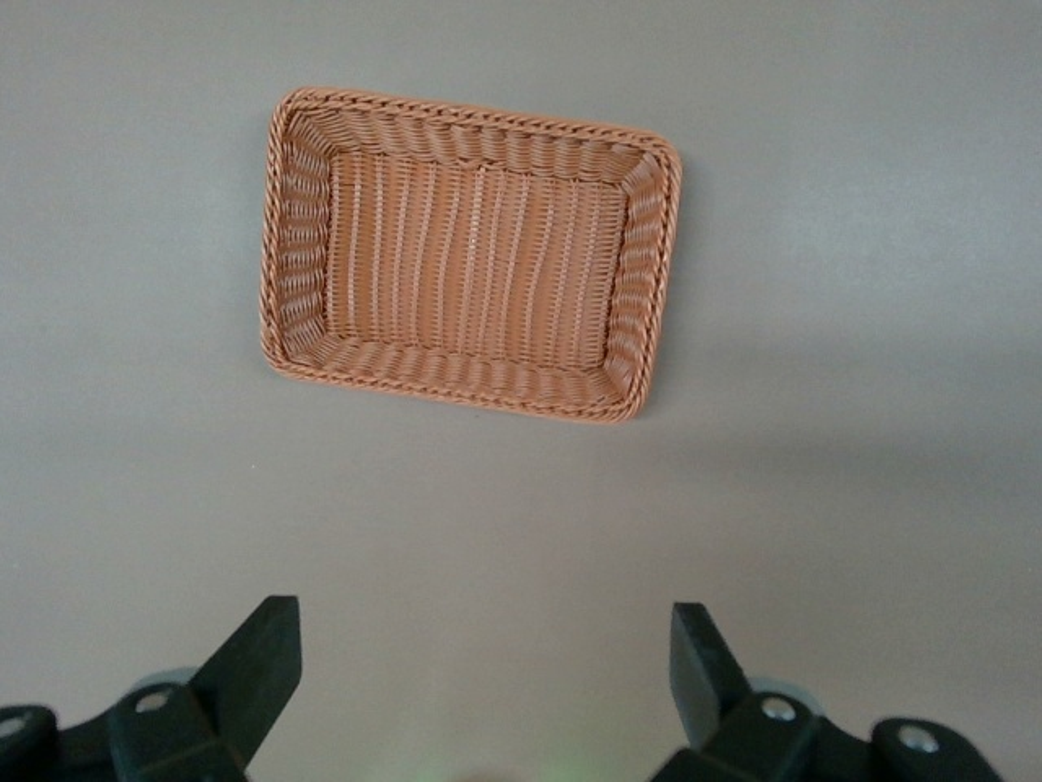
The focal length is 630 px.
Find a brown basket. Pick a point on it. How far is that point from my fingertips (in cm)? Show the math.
Where the fingertips would meet: pixel (486, 636), depth ≈ 16.4 cm
Brown basket: pixel (464, 253), depth ≈ 59.1 cm
Forward = object depth - fingertip depth = 59.1 - 16.4 = 42.7 cm
Right of the fingertips ≈ -4.7 cm
Down from the fingertips ≈ -19.8 cm
Total distance = √(forward² + right² + down²) = √(42.7² + (-4.7)² + (-19.8)²) = 47.3 cm
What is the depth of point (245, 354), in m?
0.62
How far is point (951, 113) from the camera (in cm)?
55.2
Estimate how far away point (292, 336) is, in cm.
57.9
